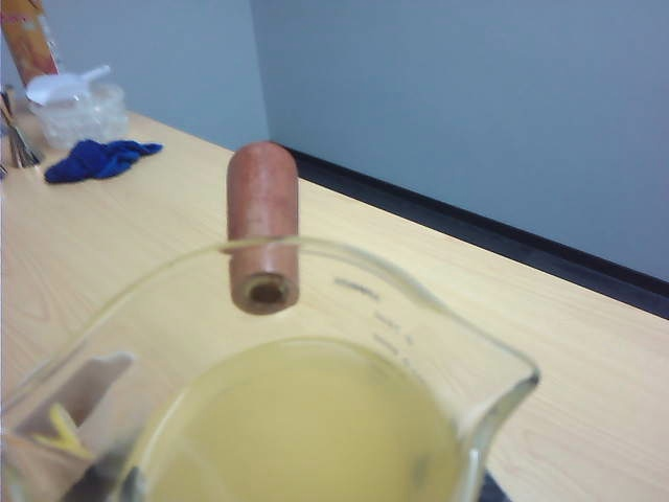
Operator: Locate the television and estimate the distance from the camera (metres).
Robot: No television in view, so I can't say.
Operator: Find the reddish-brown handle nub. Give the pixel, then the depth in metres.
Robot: 263,226, 0.1m
